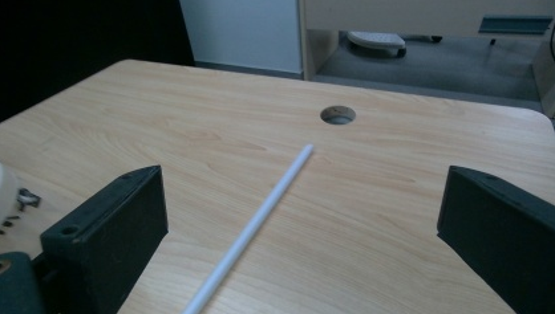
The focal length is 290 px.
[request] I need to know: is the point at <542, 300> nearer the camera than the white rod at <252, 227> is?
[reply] Yes
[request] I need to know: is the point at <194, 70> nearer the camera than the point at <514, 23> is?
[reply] Yes
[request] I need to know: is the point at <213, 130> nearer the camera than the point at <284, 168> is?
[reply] No
